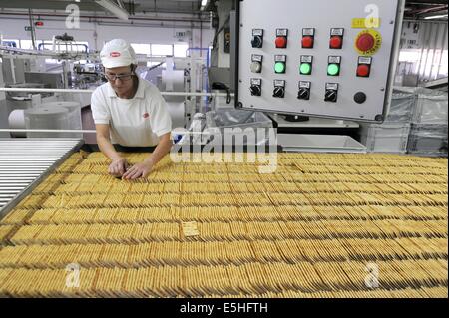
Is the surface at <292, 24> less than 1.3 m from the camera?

no

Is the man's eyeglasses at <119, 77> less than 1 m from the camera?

no

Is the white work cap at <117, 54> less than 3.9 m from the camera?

yes

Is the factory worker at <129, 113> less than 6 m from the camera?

yes

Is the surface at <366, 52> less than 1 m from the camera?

no

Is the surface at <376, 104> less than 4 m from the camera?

yes

